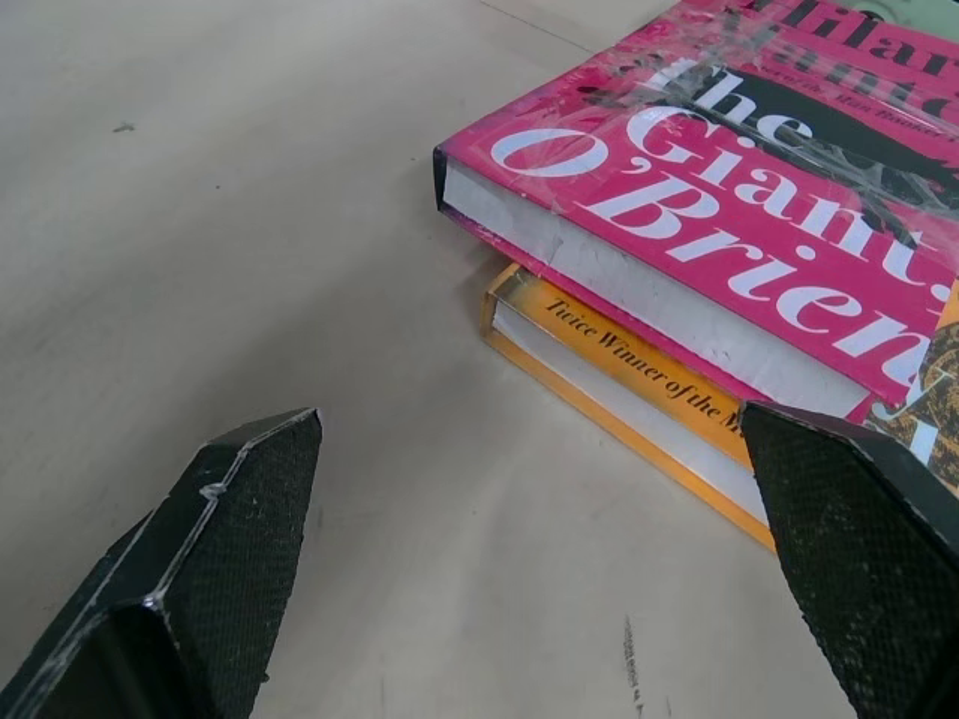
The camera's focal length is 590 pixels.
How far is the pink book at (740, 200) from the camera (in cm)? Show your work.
Actual span ≈ 15.4 cm
Endpoints: (541, 87), (939, 314)
Span in pixels = √((939 - 541)² + (314 - 87)²) = 458 px
Distance from the camera = focal length × actual span / span in pixels = 590 × 15.4 / 458 = 19.8 cm
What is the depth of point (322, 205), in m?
0.242
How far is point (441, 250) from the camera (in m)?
0.239
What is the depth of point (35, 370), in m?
0.189
